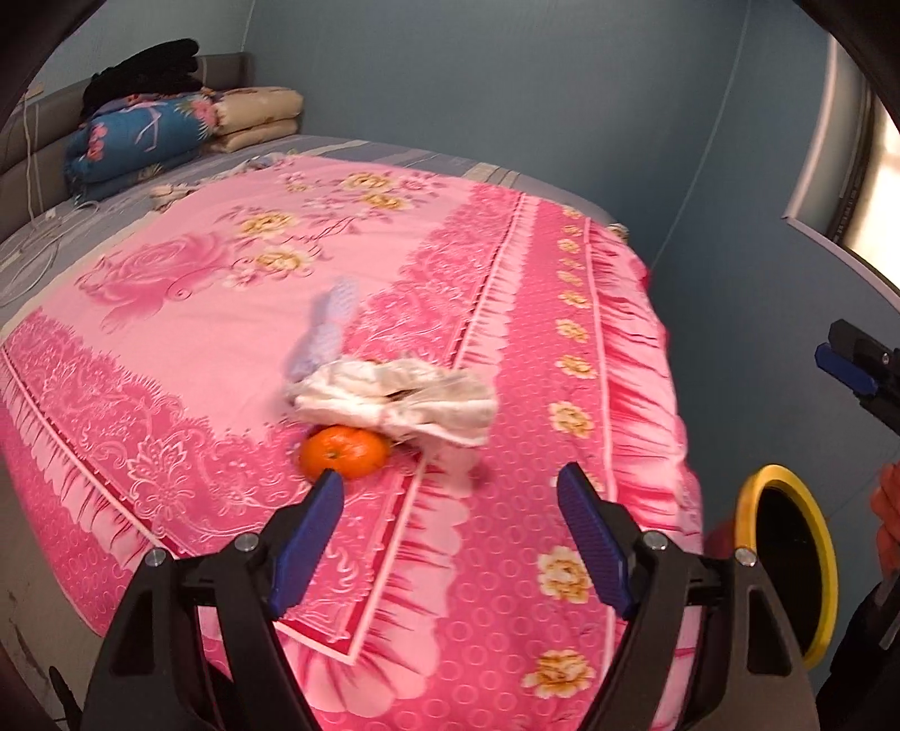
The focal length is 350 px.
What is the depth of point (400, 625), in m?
0.183
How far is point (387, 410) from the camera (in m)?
0.246
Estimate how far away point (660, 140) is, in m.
1.064
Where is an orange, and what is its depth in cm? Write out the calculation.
Pixel: (344, 457)
Edges: (345, 426), (345, 479)
Size in the image = 479 − 426 = 53 px
Real size ≈ 3.9 cm
Distance = focal length × real size ÷ size in the image = 350 × 3.9 ÷ 53 = 25.8 cm
